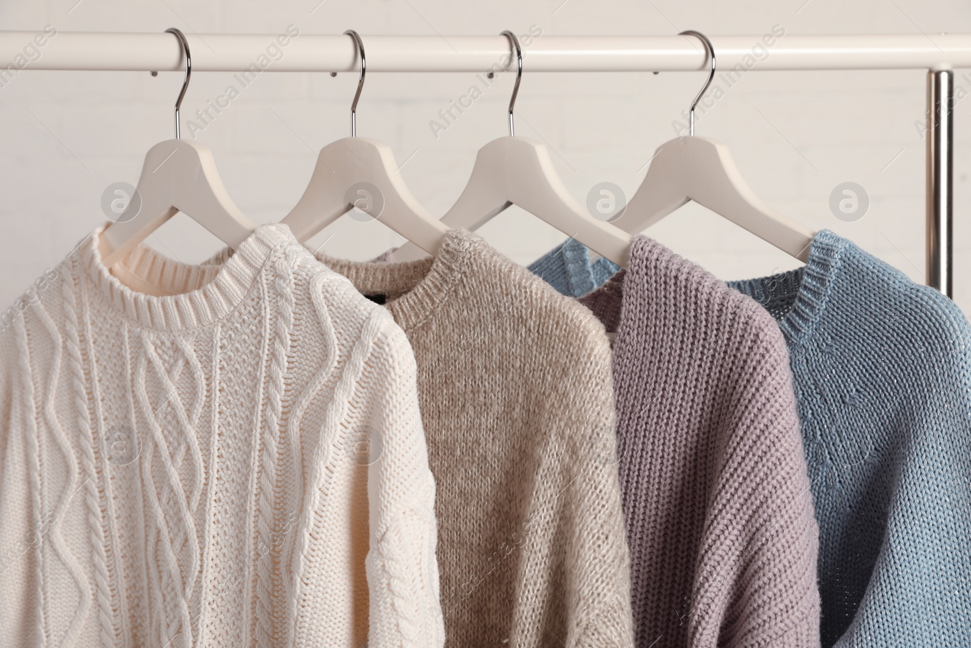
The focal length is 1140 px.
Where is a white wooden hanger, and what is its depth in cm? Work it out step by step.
Position in the image: (175, 192)
Edges: (111, 266), (187, 40)
Size in the image = sqrt((187 - 111)**2 + (266 - 40)**2) = 238 px
Physical size ~ 21.5 cm
Depth = focal length * physical size / size in the image = 1140 * 21.5 / 238 = 103.0 cm
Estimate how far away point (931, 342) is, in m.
0.91
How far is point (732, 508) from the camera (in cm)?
89.0
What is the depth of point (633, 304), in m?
0.96
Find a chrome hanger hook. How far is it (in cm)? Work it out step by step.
Position in the image: (187, 71)
Edges: (179, 138), (181, 30)
Size in the image = sqrt((181 - 179)**2 + (138 - 30)**2) = 108 px
Physical size ~ 9.4 cm
Depth = focal length * physical size / size in the image = 1140 * 9.4 / 108 = 99.2 cm
